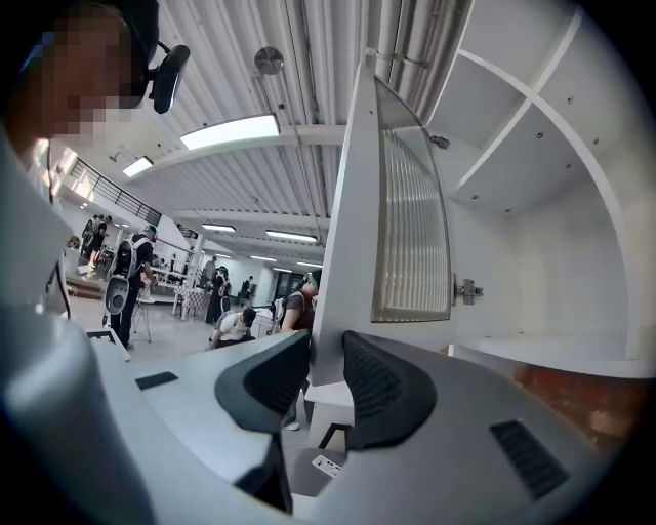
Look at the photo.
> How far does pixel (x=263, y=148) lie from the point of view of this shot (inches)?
About 66.7 in from the camera.
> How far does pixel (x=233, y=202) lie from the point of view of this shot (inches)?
About 125.5 in from the camera.
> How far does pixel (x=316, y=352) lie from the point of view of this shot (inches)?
About 3.8 in from the camera.
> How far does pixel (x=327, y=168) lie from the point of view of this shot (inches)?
About 77.3 in from the camera.
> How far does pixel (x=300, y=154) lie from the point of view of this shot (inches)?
About 63.5 in from the camera.
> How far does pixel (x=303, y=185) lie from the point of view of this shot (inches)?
About 93.5 in from the camera.
